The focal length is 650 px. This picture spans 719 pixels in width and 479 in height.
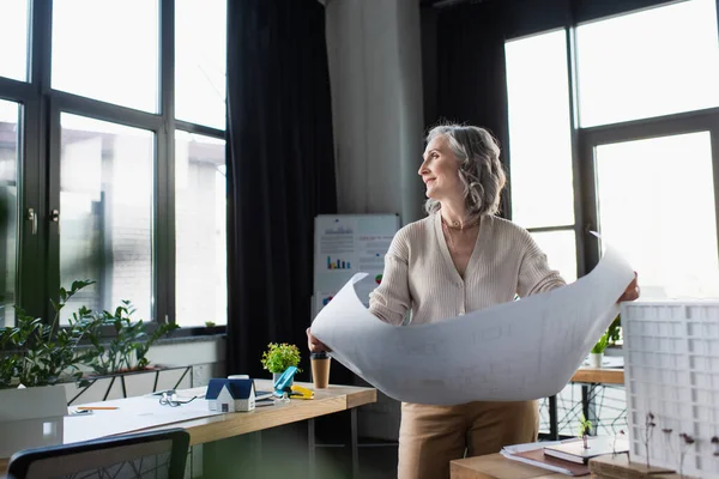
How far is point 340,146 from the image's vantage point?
5.49 metres

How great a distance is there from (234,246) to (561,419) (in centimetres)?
265

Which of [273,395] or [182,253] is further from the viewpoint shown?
[182,253]

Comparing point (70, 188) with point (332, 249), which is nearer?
point (70, 188)

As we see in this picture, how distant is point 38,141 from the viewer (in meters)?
3.47

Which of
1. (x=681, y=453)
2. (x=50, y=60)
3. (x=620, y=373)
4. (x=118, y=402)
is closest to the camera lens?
(x=681, y=453)

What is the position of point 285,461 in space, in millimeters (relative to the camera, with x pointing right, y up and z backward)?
(-483, -1456, -4270)

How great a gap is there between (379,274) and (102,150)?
6.99 feet

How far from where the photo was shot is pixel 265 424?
2.01 metres

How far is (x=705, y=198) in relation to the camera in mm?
4324

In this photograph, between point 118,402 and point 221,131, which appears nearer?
point 118,402

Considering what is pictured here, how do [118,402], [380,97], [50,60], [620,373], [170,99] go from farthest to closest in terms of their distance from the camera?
[380,97]
[170,99]
[50,60]
[620,373]
[118,402]

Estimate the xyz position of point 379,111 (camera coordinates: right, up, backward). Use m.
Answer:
(0.16, 1.04, -5.29)

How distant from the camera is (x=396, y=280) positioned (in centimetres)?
167

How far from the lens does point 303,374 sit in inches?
189

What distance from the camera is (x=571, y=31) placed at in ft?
16.0

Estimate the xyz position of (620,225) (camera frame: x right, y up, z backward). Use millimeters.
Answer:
(1855, 98, -4641)

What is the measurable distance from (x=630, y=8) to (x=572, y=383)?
267cm

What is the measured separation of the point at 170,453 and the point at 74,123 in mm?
3070

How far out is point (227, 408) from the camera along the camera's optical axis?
6.59ft

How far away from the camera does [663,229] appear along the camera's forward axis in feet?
14.6

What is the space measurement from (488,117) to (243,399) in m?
3.66

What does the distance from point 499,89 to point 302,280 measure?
6.97 ft
